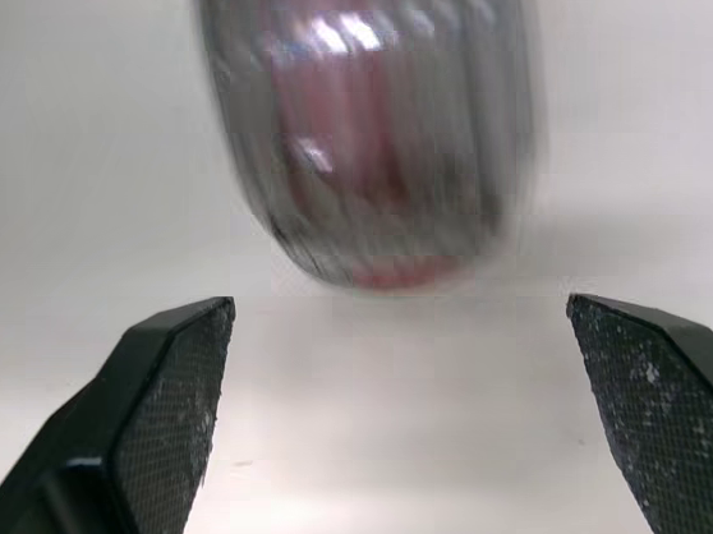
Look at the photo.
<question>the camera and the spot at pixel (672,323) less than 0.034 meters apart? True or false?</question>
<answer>False</answer>
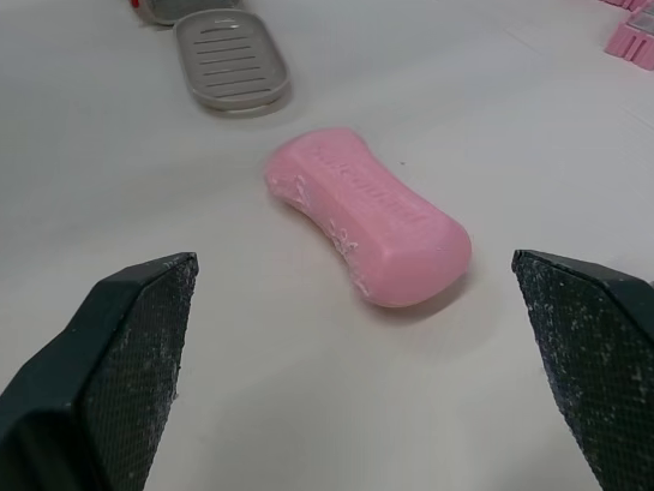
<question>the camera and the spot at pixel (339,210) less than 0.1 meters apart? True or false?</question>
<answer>False</answer>
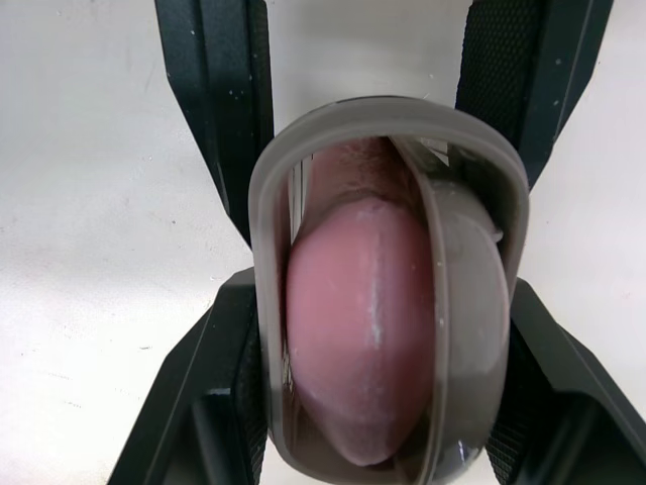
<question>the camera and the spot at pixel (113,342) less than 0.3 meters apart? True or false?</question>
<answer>True</answer>
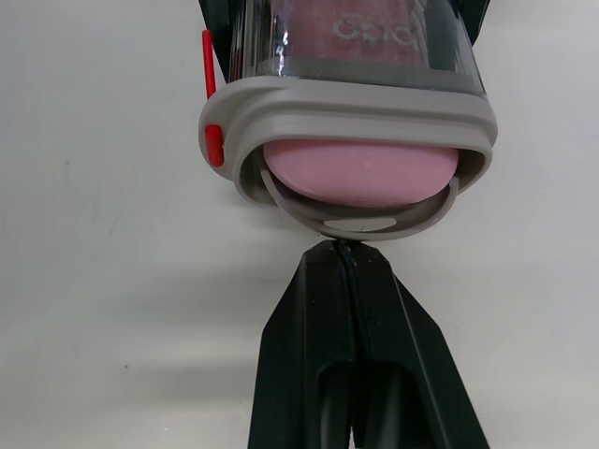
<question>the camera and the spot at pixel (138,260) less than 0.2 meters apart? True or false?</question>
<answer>True</answer>
